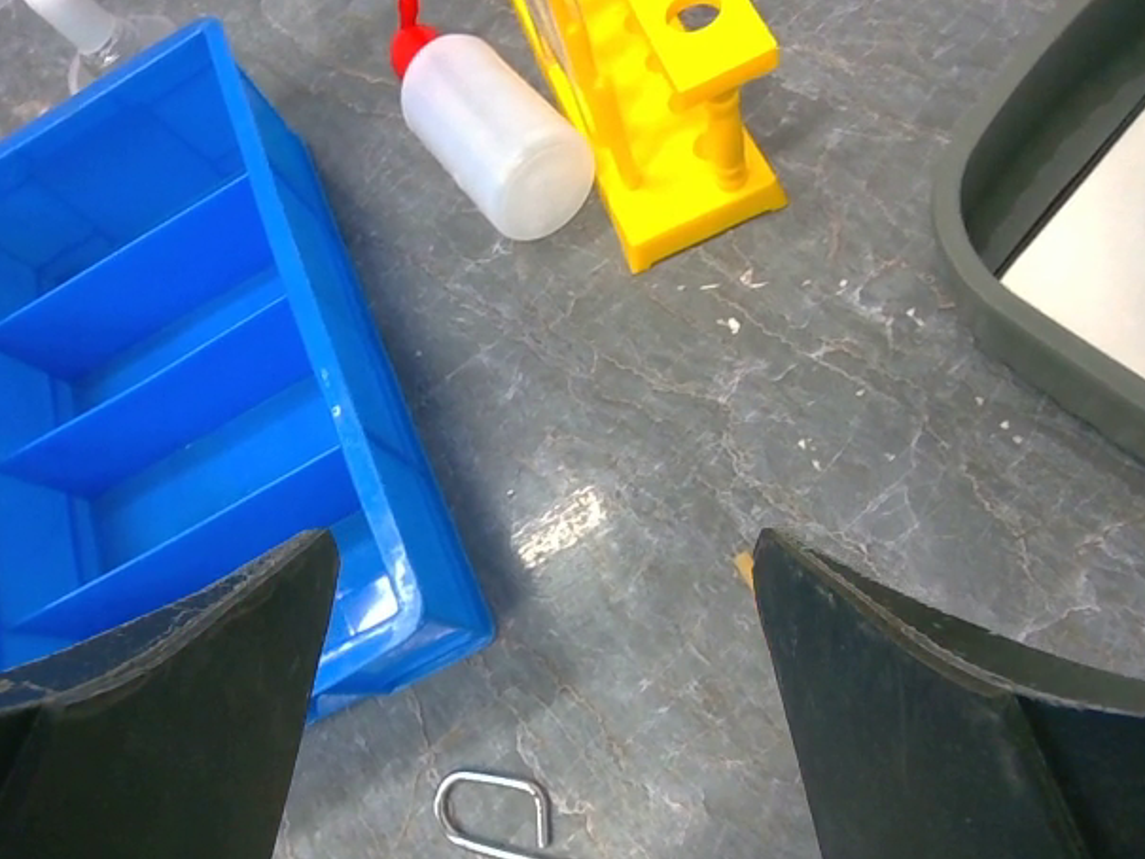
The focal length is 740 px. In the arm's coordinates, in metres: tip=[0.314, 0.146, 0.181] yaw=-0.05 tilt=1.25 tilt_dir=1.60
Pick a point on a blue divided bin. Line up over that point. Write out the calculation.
Blue divided bin: pixel (175, 394)
Going straight down, the gripper lands at: (647, 648)
Gap right in the picture ≈ -0.213 m
Gap up in the picture ≈ 0.121 m
Picture right, in the arm's axes = (cos(yaw), sin(yaw)) = (cos(-0.05), sin(-0.05)) = (0.999, -0.050)
Picture up, in the arm's axes = (-sin(yaw), cos(yaw)) = (0.050, 0.999)
Move = gap right * picture right + gap up * picture up = -0.213 * (0.999, -0.050) + 0.121 * (0.050, 0.999) = (-0.207, 0.132) m
New position = tip + move = (0.314, 0.146) + (-0.207, 0.132) = (0.107, 0.278) m
Distance to move = sqrt((-0.207)^2 + 0.132^2) = 0.246 m
Lined up before moving (within 0.02 m)? 0.246 >= 0.02, so no
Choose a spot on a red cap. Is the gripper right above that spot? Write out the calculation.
Red cap: pixel (411, 35)
Going straight down, the gripper lands at: (647, 648)
Gap right in the picture ≈ -0.101 m
Gap up in the picture ≈ 0.317 m
Picture right, in the arm's axes = (cos(yaw), sin(yaw)) = (cos(-0.05), sin(-0.05)) = (0.999, -0.050)
Picture up, in the arm's axes = (-sin(yaw), cos(yaw)) = (0.050, 0.999)
Move = gap right * picture right + gap up * picture up = -0.101 * (0.999, -0.050) + 0.317 * (0.050, 0.999) = (-0.085, 0.322) m
New position = tip + move = (0.314, 0.146) + (-0.085, 0.322) = (0.229, 0.468) m
Distance to move = sqrt((-0.085)^2 + 0.322^2) = 0.333 m
Lined up (within 0.02 m)? 0.333 >= 0.02, so no
